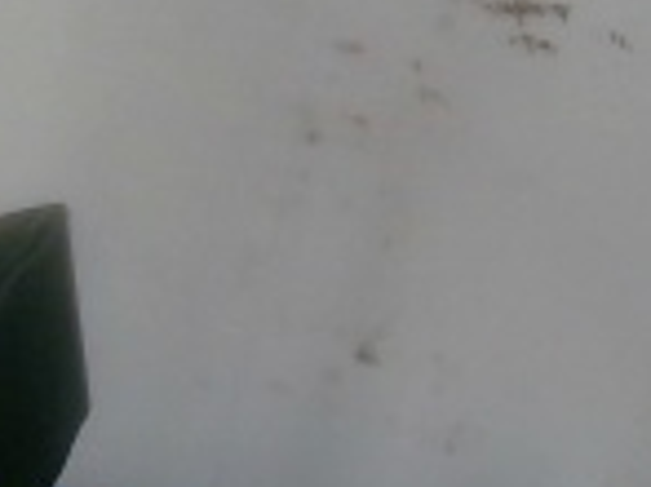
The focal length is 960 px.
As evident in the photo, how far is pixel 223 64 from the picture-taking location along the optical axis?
32.5cm

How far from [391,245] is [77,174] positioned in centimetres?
11.3

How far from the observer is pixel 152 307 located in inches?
13.44

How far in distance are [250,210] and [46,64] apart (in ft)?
0.288

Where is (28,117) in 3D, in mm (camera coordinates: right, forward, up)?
(-104, 341, 44)

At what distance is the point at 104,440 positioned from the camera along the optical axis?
35.2 cm

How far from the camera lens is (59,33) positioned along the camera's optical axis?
1.098 ft

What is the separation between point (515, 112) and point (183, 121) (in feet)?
0.367

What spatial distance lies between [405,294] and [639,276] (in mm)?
77

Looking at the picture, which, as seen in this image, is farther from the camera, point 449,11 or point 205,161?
point 205,161

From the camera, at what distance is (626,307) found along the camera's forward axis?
31.1 cm

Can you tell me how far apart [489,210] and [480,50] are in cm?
5.2

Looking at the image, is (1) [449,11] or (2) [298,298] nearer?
(1) [449,11]

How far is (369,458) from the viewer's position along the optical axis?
0.333m

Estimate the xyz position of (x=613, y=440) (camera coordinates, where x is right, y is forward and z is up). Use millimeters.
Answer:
(96, 317, -65)

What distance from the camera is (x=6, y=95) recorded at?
1.120 ft

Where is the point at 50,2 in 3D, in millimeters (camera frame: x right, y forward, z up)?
(-94, 334, 83)

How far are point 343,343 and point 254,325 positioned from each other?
0.031 meters

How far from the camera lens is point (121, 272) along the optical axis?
0.342 m

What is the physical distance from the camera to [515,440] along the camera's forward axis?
32.3cm
